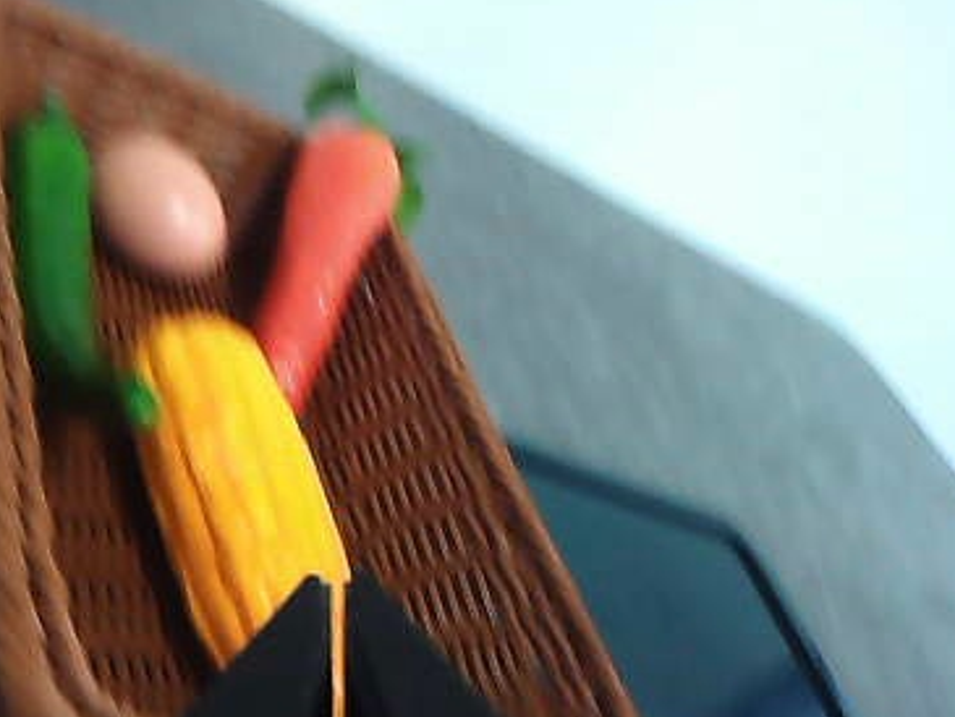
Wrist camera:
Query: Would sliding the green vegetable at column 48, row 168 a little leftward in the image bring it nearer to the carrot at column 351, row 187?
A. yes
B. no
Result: B.
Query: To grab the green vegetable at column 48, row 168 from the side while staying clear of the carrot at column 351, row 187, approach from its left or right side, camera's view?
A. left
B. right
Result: A.
